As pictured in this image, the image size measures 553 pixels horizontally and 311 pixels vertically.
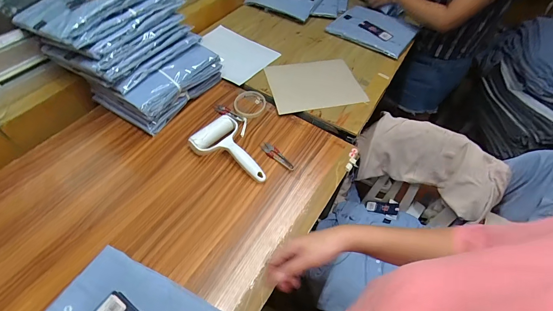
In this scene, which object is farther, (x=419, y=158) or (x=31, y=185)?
(x=419, y=158)

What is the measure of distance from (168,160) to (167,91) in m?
0.159

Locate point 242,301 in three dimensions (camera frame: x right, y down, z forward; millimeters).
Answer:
(-57, 249, 488)

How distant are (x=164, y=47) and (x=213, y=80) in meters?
0.154

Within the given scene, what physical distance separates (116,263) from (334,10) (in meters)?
1.057

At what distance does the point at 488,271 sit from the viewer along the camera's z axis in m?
0.229

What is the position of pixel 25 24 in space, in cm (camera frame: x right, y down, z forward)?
(-50.5, -26.3, 57.9)

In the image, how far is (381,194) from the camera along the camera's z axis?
1.110 m

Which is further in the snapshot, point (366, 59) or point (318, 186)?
point (366, 59)

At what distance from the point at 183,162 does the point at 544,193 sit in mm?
1062

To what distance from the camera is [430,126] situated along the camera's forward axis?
85.8 cm

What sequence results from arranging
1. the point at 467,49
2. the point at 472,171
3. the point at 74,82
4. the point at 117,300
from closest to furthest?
the point at 117,300 < the point at 74,82 < the point at 472,171 < the point at 467,49

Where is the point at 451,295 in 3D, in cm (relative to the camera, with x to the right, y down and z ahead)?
(14.0, 11.1, 22.9)

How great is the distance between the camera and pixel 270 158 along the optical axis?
0.668 meters

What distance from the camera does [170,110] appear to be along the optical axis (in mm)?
698

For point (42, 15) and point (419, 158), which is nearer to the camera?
point (42, 15)

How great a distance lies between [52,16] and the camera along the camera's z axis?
55.9cm

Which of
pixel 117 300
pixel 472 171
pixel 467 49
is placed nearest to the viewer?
pixel 117 300

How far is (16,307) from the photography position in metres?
0.480

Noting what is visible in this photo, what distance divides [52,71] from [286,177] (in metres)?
0.592

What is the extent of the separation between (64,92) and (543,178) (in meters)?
1.337

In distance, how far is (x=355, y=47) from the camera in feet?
3.085

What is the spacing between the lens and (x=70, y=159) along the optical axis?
2.082 ft
